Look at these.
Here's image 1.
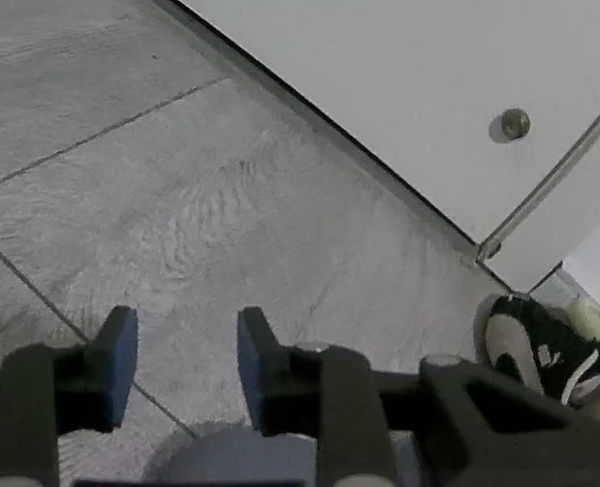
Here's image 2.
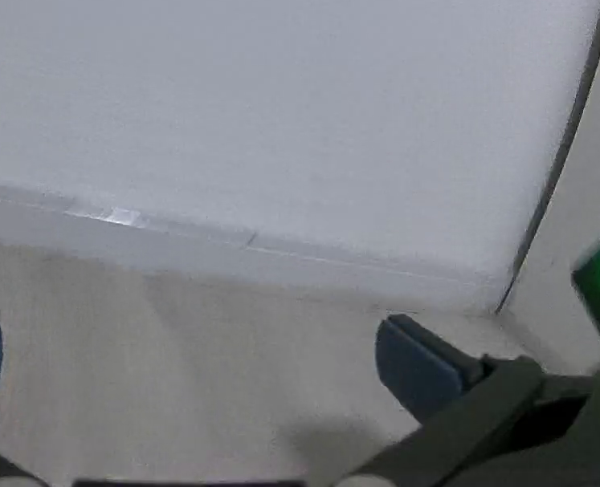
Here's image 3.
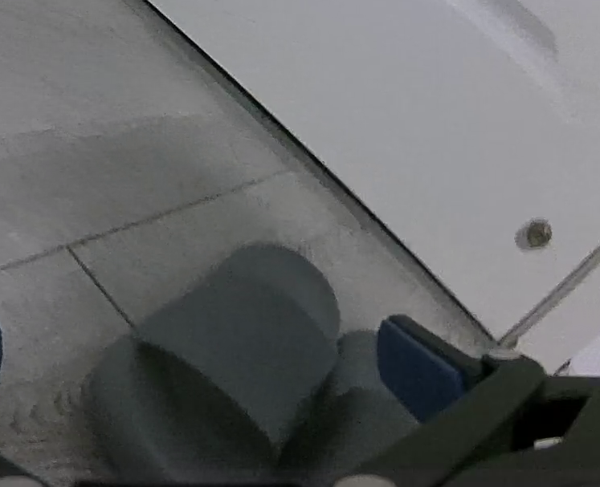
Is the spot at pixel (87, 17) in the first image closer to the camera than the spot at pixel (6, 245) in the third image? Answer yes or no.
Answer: No
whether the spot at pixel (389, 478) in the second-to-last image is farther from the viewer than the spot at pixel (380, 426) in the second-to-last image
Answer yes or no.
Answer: No
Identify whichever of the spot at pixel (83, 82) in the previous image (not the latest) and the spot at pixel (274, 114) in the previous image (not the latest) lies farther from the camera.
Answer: The spot at pixel (274, 114) in the previous image (not the latest)
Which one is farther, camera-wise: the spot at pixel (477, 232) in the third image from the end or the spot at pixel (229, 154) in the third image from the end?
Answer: The spot at pixel (477, 232) in the third image from the end
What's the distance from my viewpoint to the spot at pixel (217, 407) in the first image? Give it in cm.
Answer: 31.7 centimeters
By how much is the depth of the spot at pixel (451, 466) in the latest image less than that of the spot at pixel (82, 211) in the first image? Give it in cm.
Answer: 28.1 centimeters
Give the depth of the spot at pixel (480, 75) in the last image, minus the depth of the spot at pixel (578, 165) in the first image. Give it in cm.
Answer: 8.8 centimeters
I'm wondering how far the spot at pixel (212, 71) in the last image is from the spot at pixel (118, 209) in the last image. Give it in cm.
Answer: 37.1 centimeters
